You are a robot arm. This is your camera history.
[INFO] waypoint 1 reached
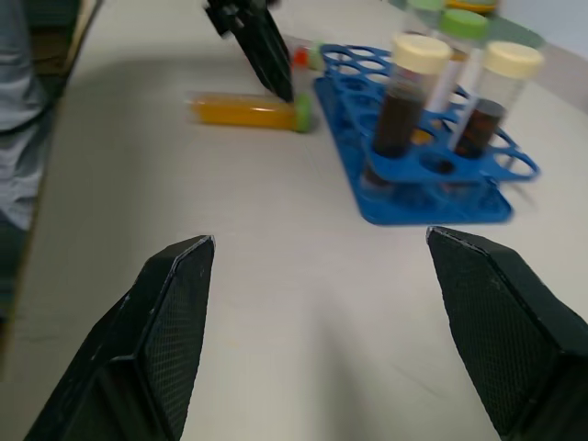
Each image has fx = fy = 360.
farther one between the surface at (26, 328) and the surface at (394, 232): surface at (394, 232)
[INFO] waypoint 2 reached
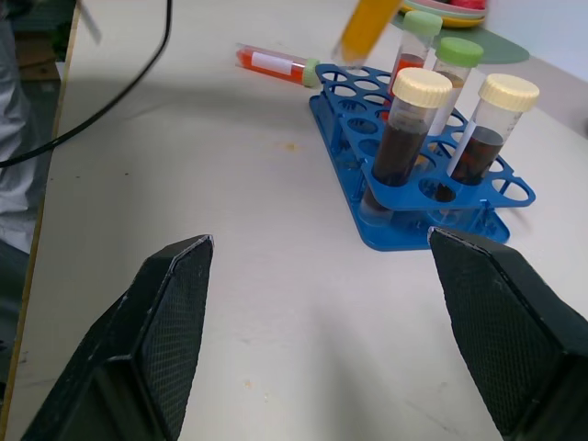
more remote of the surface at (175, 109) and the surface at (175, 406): surface at (175, 109)
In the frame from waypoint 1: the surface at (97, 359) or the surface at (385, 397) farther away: surface at (385, 397)
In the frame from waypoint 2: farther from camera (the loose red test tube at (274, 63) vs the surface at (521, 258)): loose red test tube at (274, 63)
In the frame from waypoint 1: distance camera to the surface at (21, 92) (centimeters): 80
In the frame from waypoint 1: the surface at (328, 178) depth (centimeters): 31
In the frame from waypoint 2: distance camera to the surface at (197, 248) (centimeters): 9
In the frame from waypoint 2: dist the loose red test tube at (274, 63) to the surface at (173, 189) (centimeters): 24
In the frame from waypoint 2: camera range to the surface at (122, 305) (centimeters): 6
